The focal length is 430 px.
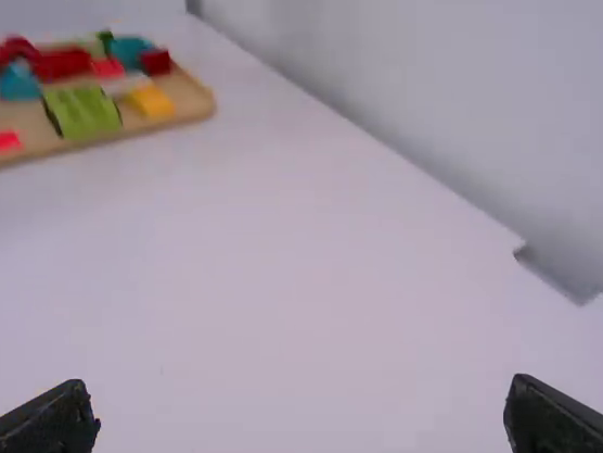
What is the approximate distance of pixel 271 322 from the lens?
0.291 metres

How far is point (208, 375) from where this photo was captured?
25.7cm

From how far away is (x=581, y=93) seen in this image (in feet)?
1.101

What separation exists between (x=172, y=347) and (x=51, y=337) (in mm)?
79

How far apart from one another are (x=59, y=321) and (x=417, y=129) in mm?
387

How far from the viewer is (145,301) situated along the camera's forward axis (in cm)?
29.5

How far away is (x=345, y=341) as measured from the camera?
28.4 cm

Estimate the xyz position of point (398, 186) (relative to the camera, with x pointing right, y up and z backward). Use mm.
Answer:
(96, 39, -426)

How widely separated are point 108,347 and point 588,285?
38.4cm

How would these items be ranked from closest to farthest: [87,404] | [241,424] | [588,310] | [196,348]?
1. [87,404]
2. [241,424]
3. [196,348]
4. [588,310]

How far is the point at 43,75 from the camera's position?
0.521 metres

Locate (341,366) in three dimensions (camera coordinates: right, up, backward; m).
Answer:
(0.025, -0.090, -0.269)

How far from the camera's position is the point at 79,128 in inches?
16.43

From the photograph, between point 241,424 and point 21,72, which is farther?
point 21,72

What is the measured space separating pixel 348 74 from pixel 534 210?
272 millimetres

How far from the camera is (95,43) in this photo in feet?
1.847

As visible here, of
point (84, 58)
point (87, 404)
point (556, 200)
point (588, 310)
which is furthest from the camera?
point (84, 58)

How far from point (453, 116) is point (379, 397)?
29.7 cm

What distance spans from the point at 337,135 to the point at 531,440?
43.7 cm

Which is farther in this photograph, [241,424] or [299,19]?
[299,19]

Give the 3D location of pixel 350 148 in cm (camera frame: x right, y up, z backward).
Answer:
(5.4, 8.5, -47.4)

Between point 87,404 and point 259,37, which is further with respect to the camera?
point 259,37

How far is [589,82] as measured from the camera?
0.329 metres
